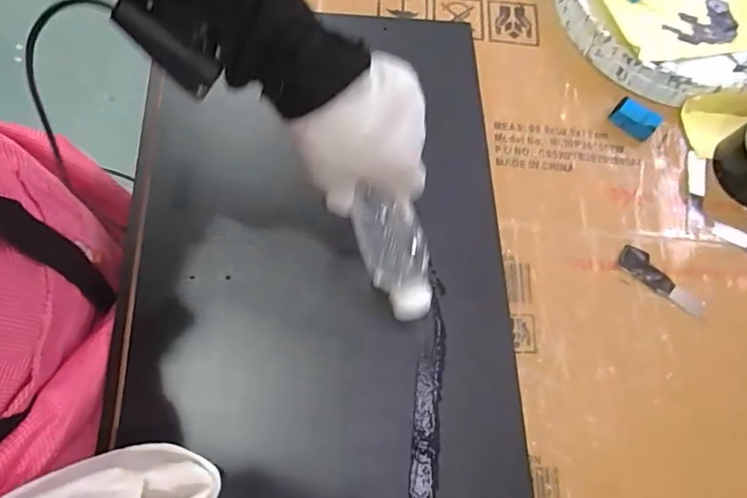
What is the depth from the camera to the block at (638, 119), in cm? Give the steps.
Opposite edges: (613, 108), (655, 131)
Physical size across the view ≈ 5.5 cm
Size in the image = sqrt((655 - 613)^2 + (131 - 108)^2) = 48 px
Focal length ≈ 550 px
Depth = focal length * physical size / size in the image = 550 * 5.5 / 48 = 63.0 cm
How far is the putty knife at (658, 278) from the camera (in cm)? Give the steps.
Opposite edges: (619, 252), (702, 310)
Physical size across the view ≈ 10.1 cm
Size in the image = sqrt((702 - 619)^2 + (310 - 252)^2) = 101 px
Depth = focal length * physical size / size in the image = 550 * 10.1 / 101 = 55.0 cm
